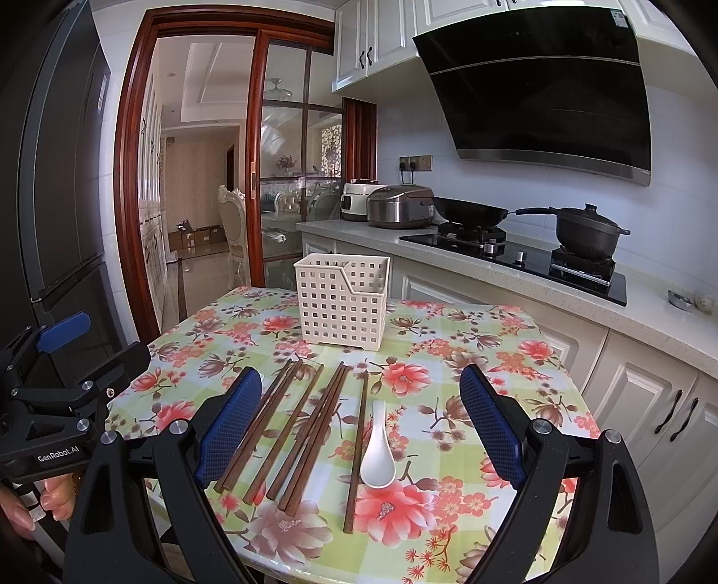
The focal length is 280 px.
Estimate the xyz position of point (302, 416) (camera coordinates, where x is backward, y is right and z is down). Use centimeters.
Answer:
(-32.8, -7.5, 15.3)

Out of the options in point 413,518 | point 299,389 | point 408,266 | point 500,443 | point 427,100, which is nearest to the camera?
point 500,443

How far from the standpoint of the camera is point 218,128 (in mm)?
4057

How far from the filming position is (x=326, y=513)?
0.667ft

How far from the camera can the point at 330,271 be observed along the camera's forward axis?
434mm

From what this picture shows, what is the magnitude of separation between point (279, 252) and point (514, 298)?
142.9 cm

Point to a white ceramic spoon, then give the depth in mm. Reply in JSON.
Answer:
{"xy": [378, 458], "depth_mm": 257}

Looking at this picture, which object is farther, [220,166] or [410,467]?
[220,166]

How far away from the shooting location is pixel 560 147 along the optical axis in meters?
0.725

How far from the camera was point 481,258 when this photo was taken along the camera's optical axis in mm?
747

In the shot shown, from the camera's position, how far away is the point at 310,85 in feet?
4.591

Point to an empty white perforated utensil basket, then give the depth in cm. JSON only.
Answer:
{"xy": [343, 306], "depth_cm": 45.3}

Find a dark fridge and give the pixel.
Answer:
[63,180]

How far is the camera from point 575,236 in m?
0.609

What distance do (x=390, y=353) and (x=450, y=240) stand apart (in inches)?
26.53

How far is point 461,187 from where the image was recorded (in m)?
1.281

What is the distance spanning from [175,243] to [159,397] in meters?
5.523

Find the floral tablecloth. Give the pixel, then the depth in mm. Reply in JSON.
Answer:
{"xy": [449, 360], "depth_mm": 447}

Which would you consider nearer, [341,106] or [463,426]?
[463,426]

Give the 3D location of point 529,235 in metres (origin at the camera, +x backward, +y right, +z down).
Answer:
(-1.053, 0.753, -0.274)

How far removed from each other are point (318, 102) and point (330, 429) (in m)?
1.875
